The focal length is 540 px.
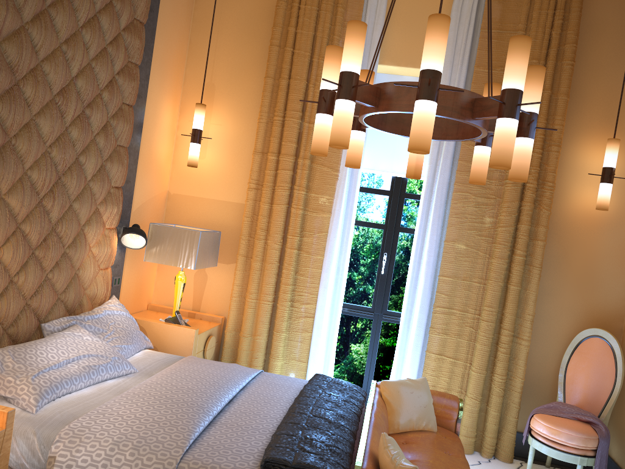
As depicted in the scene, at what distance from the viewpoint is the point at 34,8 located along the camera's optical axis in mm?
2757

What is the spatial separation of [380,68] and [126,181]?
2292 millimetres

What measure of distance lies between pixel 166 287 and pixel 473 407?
2.78 meters

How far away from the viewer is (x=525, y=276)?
421cm

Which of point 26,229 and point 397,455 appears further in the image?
point 26,229

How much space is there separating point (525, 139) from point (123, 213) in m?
2.85

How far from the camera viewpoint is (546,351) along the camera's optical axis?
4334 millimetres

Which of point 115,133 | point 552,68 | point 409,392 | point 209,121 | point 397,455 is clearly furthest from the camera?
point 209,121

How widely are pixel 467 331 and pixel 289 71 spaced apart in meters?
2.55

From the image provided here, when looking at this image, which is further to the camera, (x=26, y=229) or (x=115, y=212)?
(x=115, y=212)

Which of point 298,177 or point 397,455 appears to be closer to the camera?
point 397,455

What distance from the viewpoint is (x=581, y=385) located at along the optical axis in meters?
4.05

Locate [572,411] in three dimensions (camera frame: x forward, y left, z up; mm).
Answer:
(3896, -1870, -1195)

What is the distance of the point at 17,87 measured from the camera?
2.75 metres

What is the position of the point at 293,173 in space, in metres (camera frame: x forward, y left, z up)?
(4.47, 0.16, 0.60)

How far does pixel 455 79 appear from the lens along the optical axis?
14.1 ft

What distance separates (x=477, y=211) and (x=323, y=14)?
6.62ft

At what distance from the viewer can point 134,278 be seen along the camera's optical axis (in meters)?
4.47

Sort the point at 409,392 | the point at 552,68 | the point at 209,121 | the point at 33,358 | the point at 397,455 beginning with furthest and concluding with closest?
the point at 209,121 → the point at 552,68 → the point at 409,392 → the point at 33,358 → the point at 397,455

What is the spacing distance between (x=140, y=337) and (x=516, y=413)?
2877mm

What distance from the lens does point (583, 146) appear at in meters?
4.26

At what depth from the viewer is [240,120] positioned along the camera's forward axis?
4710mm

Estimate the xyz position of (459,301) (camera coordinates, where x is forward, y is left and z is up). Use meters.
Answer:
(4.30, -1.17, -0.44)
